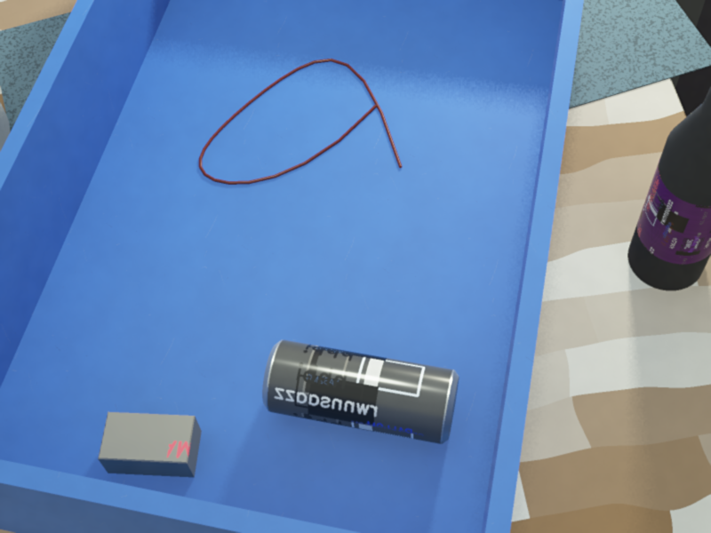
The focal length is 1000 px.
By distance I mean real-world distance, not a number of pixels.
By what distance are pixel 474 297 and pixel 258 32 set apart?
13.66 inches

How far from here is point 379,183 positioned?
0.848 meters

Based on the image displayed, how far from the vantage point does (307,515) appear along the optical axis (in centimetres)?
69.9

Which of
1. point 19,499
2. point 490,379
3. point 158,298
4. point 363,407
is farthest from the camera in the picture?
point 158,298

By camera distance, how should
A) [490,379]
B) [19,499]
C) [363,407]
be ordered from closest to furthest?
[19,499] → [363,407] → [490,379]

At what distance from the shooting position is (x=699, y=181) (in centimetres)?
67.1

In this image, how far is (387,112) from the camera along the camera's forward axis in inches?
34.99

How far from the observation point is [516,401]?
611 millimetres

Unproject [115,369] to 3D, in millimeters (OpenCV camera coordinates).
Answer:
(-183, 79, 765)

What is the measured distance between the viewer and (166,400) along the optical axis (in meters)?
0.750

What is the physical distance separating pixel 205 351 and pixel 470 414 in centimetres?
20.7

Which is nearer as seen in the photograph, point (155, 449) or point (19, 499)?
point (19, 499)

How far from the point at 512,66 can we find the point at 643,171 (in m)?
0.157

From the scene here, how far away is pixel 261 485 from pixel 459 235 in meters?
0.258

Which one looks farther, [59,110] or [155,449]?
[59,110]

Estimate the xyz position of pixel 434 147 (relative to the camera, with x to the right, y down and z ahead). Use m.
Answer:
(0.068, -0.103, 0.866)

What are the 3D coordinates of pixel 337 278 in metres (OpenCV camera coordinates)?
(-0.015, 0.010, 0.800)

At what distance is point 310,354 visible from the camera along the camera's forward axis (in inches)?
27.85

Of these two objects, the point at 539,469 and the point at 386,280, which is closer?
the point at 539,469

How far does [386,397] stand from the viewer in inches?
27.13

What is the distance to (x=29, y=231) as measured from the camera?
0.767 meters

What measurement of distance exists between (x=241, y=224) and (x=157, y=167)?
9.8 centimetres

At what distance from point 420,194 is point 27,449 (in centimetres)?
36.9
